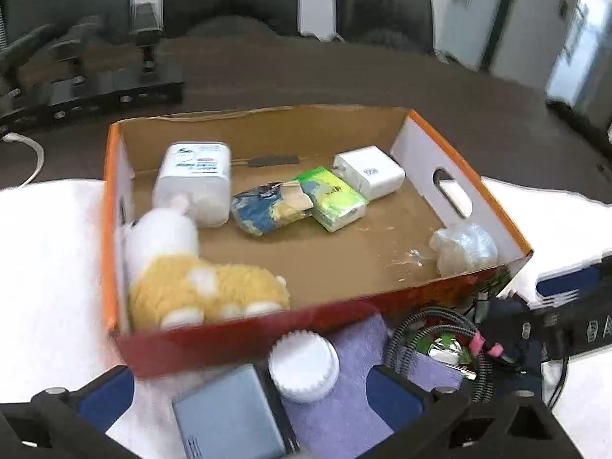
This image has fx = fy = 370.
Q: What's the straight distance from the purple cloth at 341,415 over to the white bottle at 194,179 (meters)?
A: 0.211 meters
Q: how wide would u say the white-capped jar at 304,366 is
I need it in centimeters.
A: 3.9 centimeters
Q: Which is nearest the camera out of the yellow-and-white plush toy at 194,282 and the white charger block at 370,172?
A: the yellow-and-white plush toy
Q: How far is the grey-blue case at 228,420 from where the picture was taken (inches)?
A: 7.2 inches
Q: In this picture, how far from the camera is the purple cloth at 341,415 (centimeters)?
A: 19.6 centimeters
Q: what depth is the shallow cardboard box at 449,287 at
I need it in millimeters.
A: 226 millimeters
